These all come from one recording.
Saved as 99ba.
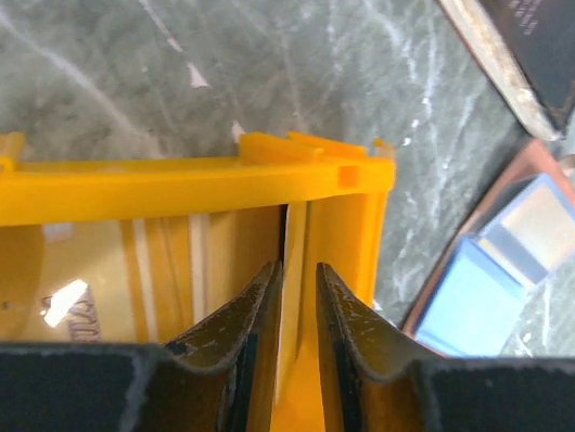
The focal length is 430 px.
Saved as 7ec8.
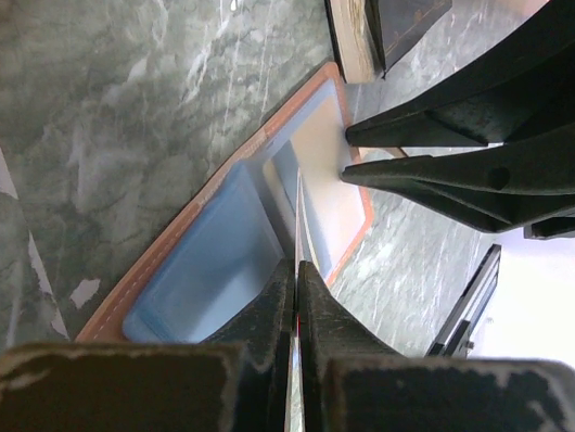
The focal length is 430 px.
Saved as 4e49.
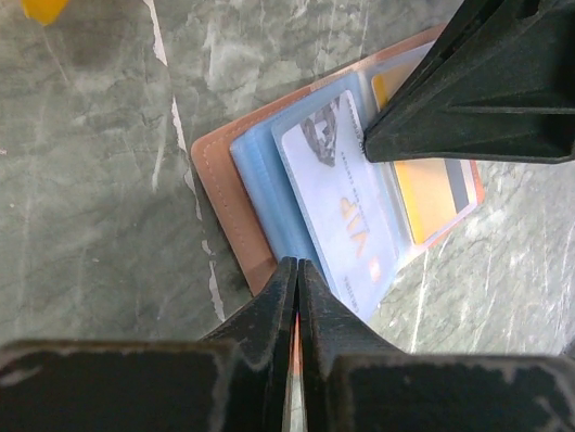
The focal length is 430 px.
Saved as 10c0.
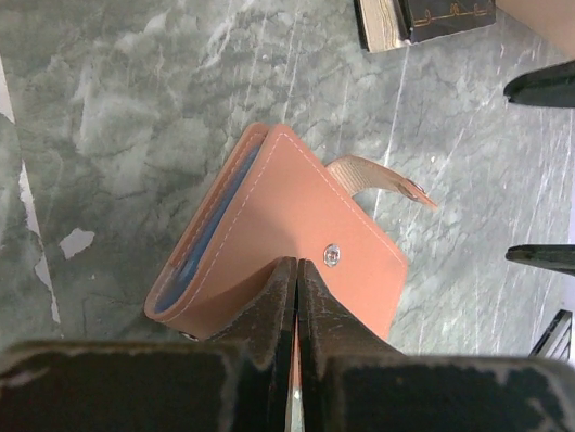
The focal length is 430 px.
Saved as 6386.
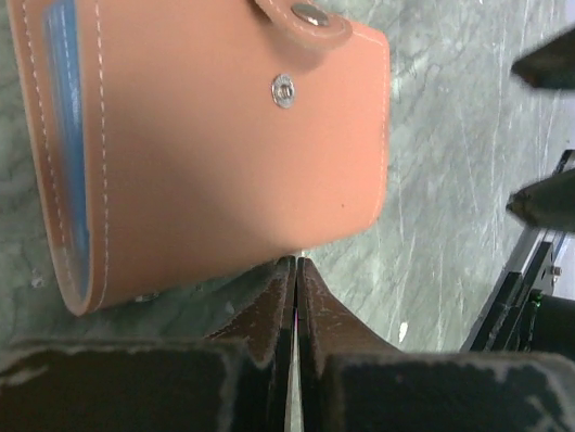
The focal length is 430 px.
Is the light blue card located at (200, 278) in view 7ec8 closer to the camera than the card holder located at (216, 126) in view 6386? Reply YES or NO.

NO

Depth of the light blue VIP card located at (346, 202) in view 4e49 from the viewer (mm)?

~173 millimetres

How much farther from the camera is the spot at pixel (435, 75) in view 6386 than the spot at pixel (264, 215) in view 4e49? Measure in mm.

82 millimetres

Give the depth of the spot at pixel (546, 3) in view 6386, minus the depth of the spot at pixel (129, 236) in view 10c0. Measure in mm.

262 millimetres

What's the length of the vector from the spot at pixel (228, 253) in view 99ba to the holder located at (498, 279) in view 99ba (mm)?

~200 millimetres

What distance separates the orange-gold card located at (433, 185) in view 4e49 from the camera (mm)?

~213 millimetres

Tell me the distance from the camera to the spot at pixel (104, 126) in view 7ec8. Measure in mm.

~119 millimetres

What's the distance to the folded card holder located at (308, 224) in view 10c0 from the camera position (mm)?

~154 millimetres

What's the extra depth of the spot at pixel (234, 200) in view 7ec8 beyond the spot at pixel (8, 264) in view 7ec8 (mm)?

~56 millimetres

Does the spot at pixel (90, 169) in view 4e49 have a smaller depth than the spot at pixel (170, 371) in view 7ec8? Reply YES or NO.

NO

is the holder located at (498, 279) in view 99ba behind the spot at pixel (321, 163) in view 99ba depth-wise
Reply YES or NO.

YES

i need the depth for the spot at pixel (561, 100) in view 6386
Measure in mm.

~467 millimetres

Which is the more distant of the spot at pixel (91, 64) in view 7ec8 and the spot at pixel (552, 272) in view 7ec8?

the spot at pixel (552, 272) in view 7ec8

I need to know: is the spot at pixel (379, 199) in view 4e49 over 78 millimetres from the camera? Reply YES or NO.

YES

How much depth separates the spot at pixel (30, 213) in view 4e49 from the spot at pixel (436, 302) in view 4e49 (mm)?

~129 millimetres

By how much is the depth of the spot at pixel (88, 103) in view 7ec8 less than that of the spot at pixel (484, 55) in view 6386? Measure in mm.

169 millimetres

